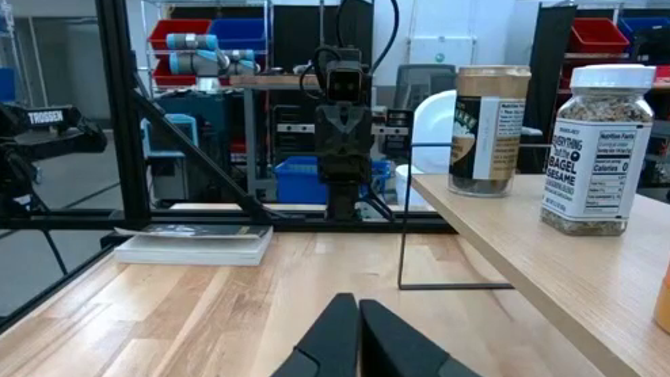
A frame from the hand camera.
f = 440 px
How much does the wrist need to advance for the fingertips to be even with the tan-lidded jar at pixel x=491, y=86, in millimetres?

291 mm or so.

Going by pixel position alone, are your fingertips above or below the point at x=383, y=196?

The fingertips appear below the point at x=383, y=196 in the shot.

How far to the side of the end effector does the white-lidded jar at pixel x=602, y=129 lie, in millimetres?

Something like 164 mm right.

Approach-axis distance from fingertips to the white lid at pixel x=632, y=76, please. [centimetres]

Looks like 18 cm.

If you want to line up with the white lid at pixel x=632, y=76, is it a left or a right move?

The answer is right.

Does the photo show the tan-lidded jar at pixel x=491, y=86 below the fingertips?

No.

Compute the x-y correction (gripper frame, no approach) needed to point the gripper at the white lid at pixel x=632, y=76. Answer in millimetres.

Move the gripper 176 mm right and 57 mm up.

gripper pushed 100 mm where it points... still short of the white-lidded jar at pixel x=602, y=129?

yes

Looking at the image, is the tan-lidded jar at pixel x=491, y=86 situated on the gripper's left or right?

Hmm, right.

